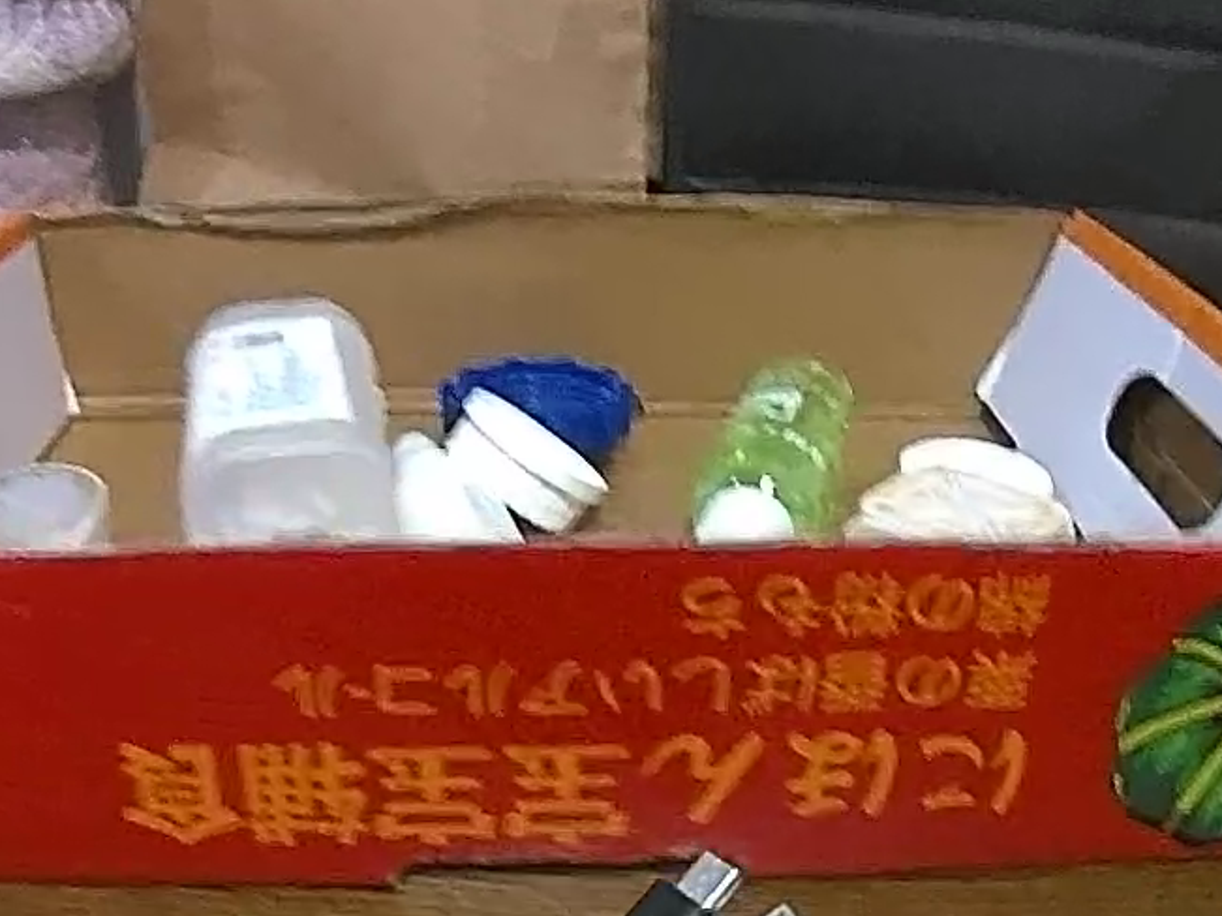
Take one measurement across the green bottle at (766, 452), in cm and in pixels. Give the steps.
True span ≈ 3.2 cm
Opposite edges: (710, 444), (839, 463)
Span in the image = √((839 - 710)² + (463 - 444)²) = 130 px
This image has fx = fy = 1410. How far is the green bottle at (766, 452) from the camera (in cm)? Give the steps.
Distance = focal length × true span / span in the image = 1410 × 3.2 / 130 = 34.7 cm
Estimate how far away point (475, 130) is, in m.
0.488
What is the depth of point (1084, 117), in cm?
44.5
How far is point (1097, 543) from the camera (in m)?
0.214
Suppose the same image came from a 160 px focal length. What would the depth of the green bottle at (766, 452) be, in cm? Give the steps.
Distance = focal length × true span / span in the image = 160 × 3.2 / 130 = 3.9 cm
